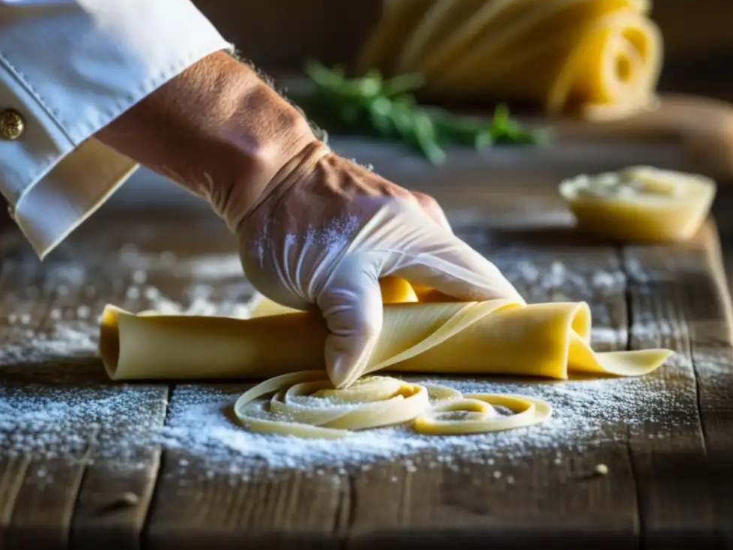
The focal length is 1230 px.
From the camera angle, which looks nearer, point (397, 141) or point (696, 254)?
point (696, 254)

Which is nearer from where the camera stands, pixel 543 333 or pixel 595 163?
pixel 543 333

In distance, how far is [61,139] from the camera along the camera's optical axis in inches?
58.0

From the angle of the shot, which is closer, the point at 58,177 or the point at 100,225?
the point at 58,177

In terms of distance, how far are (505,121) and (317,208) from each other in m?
1.48

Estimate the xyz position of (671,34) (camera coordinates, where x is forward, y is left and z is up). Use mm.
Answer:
(4087, -1019, 803)

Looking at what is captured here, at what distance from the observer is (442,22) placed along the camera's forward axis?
3310 mm

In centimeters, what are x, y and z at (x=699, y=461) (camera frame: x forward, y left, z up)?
(129, -35, -20)

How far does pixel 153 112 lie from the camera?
59.2 inches

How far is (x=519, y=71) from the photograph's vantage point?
322 centimetres

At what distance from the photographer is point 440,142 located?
2.91 metres

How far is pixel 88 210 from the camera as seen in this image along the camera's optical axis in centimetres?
169

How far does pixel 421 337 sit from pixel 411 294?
0.11 meters

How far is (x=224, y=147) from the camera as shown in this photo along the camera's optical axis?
1511 mm

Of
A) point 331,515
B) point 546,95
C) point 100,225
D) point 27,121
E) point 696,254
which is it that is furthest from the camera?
point 546,95

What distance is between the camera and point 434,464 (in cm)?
129

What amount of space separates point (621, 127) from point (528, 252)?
0.90m

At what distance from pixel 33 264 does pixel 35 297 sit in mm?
207

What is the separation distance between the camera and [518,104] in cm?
329

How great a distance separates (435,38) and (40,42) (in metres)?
1.96

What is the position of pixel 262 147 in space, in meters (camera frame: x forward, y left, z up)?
(1.52, 0.13, 0.16)

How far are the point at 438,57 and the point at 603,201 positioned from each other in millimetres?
1142

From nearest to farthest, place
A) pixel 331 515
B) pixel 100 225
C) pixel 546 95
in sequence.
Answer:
1. pixel 331 515
2. pixel 100 225
3. pixel 546 95
